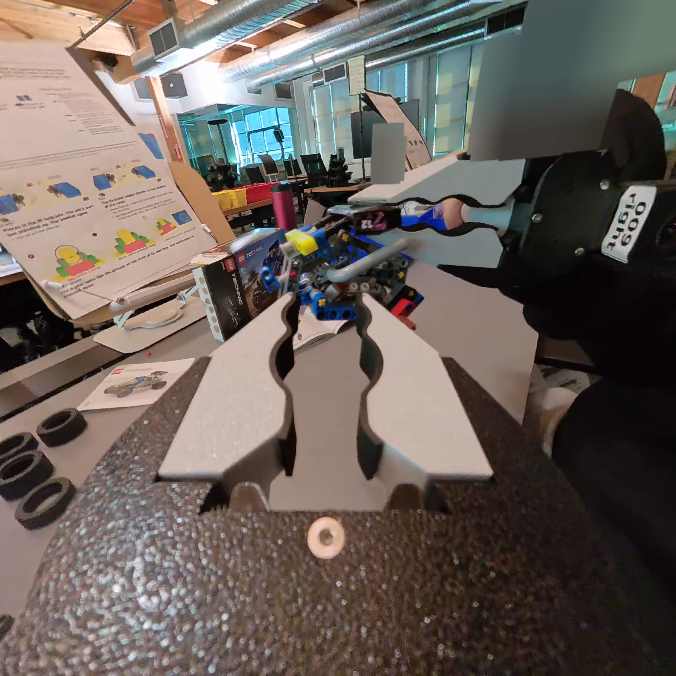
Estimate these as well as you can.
Q1. Which one is closer to the lens, point x=395, y=625 or point x=230, y=181, in this image?
A1. Point x=395, y=625.

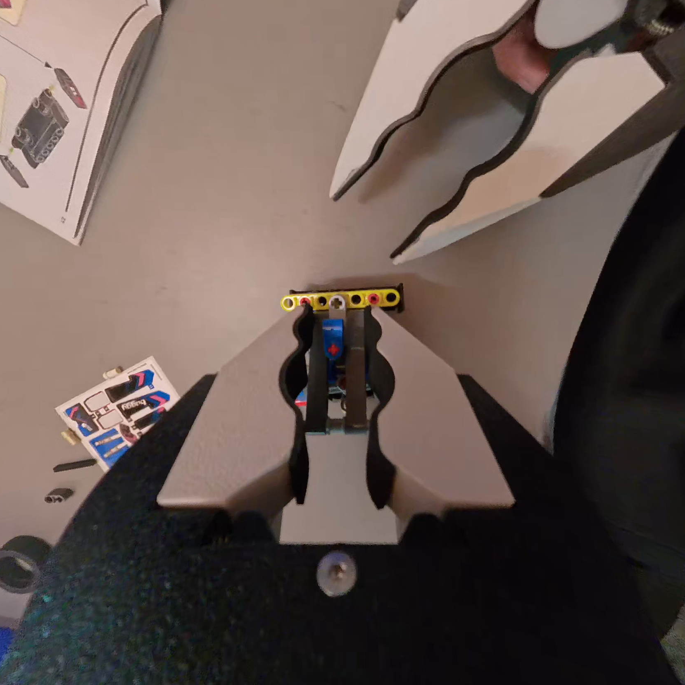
Q2. Which one is closer to the lens, point x=8, y=485 or point x=245, y=175, in this image?
A2. Point x=245, y=175.

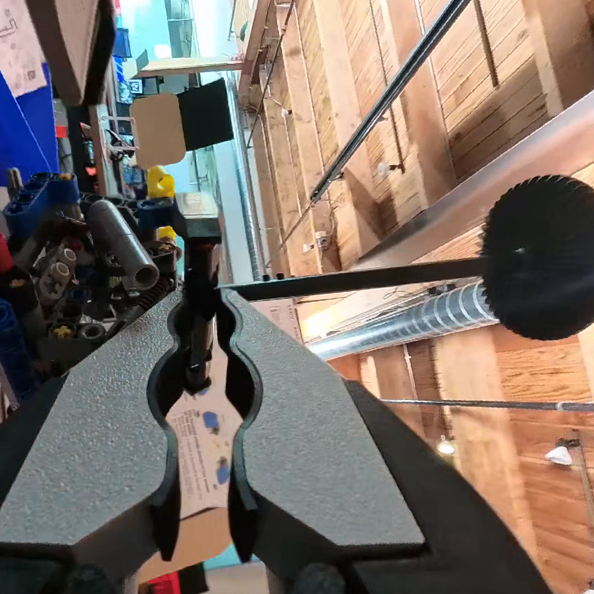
Q3. Which one is closer to the lens, point x=359, y=21 or point x=152, y=321, in this image?
A3. Point x=152, y=321.

